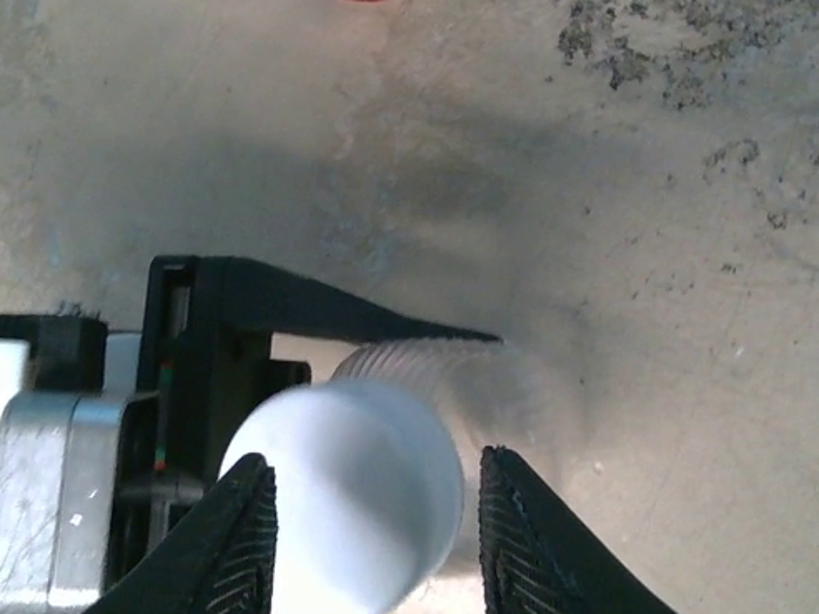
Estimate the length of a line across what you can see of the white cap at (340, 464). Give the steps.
Physical size ≈ 3.8 cm
Endpoints: (313, 387), (391, 608)
Size in pixels = √((391 - 313)² + (608 - 387)²) = 234 px
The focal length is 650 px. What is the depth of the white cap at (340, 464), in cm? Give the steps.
Distance from the camera = focal length · physical size / size in pixels = 650 · 3.8 / 234 = 10.6 cm
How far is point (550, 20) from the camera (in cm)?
30.7
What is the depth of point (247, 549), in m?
0.079
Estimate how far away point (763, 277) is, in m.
0.262
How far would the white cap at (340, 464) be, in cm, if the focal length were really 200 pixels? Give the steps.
Distance from the camera = focal length · physical size / size in pixels = 200 · 3.8 / 234 = 3.2 cm
